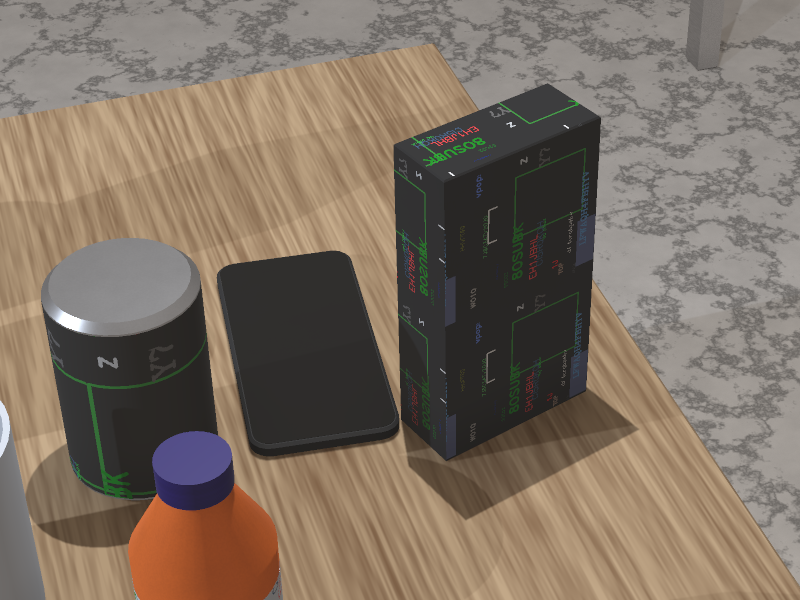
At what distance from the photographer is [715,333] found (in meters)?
2.07

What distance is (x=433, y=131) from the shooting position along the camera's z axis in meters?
0.81

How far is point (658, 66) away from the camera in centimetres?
256.3

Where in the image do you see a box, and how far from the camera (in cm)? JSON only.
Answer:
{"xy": [495, 266], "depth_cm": 82.8}

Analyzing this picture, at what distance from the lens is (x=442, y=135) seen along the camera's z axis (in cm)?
80.9

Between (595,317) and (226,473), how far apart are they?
35.6 centimetres

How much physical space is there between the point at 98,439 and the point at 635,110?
1.73m

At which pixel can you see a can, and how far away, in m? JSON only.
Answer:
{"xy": [127, 359], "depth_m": 0.806}

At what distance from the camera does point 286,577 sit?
82.1 centimetres

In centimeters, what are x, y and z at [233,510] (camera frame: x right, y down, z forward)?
(-6.3, 8.0, 67.5)

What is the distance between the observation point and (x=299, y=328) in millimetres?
956

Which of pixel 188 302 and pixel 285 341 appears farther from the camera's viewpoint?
pixel 285 341

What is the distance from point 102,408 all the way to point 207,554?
174 millimetres

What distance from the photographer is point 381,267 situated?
1012 mm

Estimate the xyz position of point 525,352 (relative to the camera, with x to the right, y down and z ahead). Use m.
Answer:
(0.062, 0.026, 0.874)

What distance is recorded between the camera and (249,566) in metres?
0.68

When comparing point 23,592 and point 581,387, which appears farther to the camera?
point 581,387

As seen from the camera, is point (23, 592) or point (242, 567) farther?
point (23, 592)

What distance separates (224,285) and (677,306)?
1.20m
